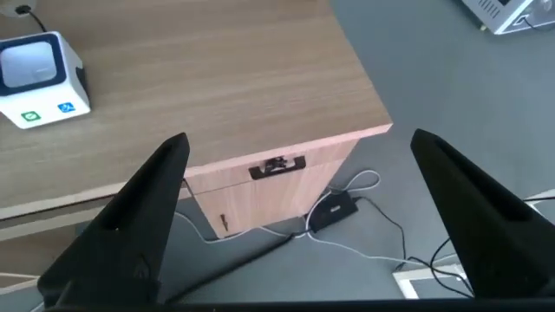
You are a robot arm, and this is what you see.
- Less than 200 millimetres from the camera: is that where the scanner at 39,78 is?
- no
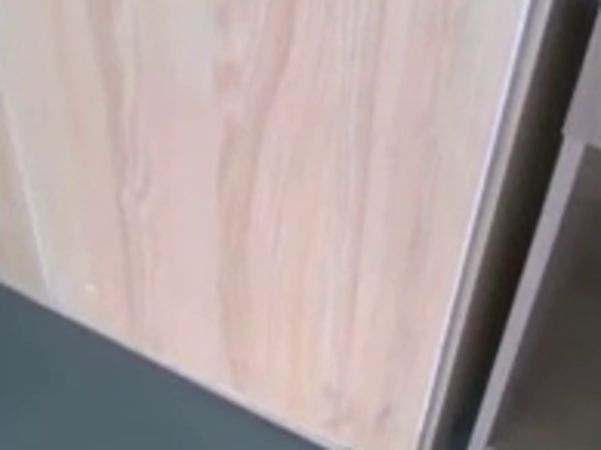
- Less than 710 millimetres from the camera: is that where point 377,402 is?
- no
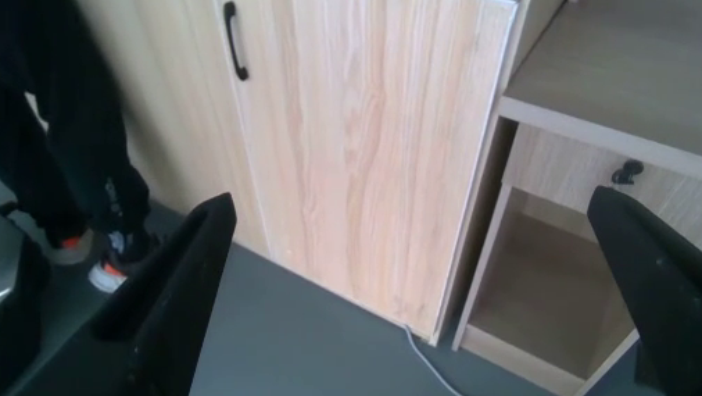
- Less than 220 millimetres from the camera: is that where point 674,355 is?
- yes
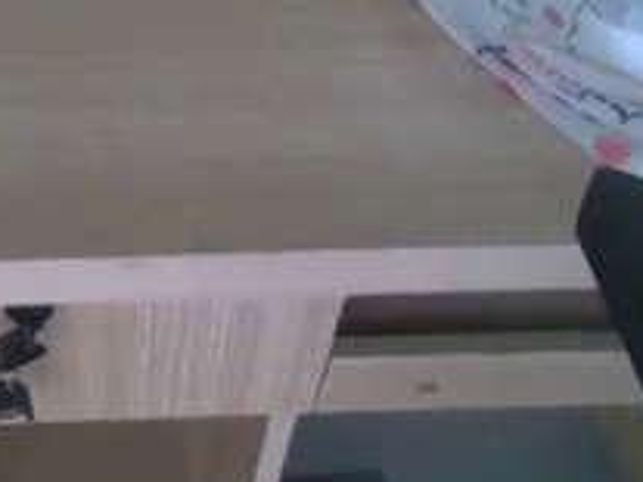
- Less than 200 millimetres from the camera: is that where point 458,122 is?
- no
